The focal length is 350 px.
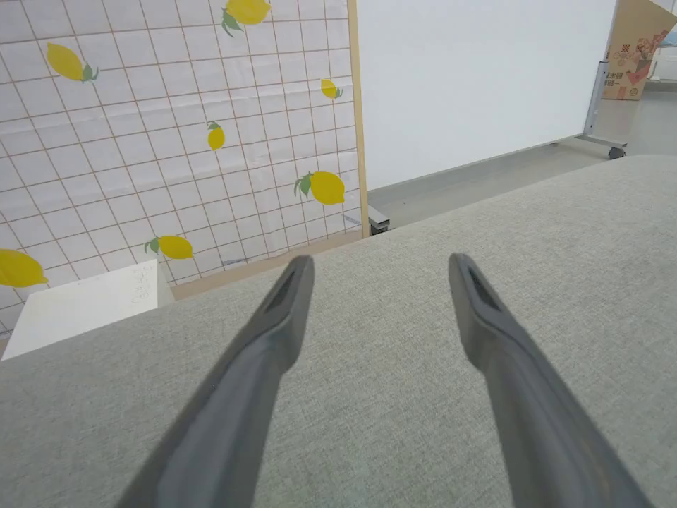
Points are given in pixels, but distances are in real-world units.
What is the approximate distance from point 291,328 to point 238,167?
62.7 cm

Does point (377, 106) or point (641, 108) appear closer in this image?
point (377, 106)

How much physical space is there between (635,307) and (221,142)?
24.58 inches

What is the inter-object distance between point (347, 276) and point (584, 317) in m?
0.15

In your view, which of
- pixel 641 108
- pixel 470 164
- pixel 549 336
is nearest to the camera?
pixel 549 336

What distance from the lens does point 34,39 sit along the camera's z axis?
46.6 cm

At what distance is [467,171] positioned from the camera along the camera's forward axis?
1195 mm

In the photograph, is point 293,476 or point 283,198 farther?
point 283,198

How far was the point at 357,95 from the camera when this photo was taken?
2.241 ft

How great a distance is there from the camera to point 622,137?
4.666 ft

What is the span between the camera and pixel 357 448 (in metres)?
0.15

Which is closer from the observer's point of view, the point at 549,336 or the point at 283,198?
the point at 549,336

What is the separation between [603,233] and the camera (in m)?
0.28

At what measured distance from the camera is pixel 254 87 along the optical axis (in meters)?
0.60

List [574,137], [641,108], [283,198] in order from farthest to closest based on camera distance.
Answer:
1. [641,108]
2. [574,137]
3. [283,198]

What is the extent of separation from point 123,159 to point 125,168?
0.051ft

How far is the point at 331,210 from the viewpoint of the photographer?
78.8cm

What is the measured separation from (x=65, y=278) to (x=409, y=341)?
0.68 meters

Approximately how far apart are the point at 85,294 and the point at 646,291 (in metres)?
0.75

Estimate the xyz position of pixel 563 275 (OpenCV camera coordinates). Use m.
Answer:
(0.159, 0.015, 0.235)

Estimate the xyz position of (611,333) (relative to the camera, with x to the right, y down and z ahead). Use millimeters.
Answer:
(159, 47, 190)

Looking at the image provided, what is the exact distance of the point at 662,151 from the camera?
126.8 centimetres

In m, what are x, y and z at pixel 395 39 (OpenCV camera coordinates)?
(0.140, -0.534, 0.835)
